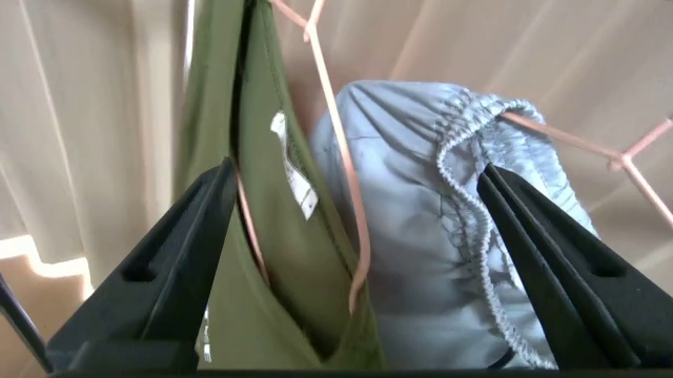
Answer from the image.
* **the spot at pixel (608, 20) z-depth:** 14 in
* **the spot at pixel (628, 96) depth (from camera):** 16 in
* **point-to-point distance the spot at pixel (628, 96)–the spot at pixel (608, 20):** 4 in
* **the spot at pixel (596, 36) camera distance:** 14 in
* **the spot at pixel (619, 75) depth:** 15 in
